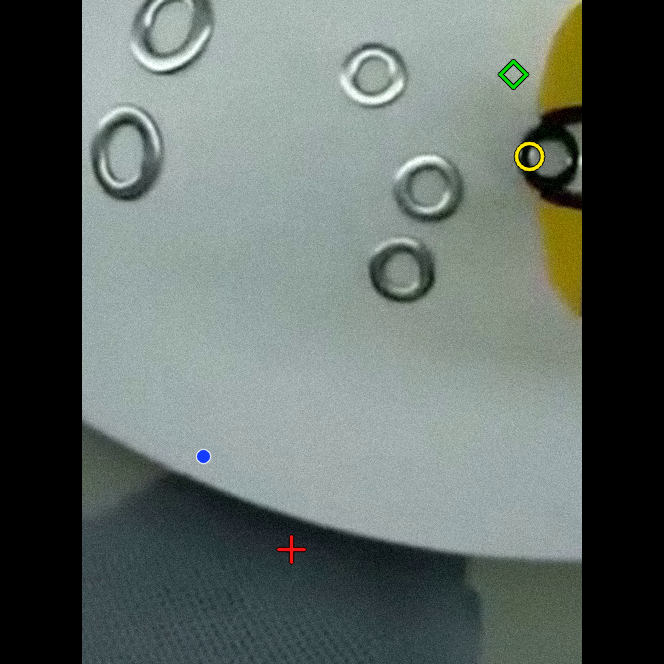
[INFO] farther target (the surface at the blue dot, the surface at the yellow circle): The surface at the blue dot.
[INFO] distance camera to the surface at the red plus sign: 19.3 centimeters.
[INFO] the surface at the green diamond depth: 10.7 centimeters.
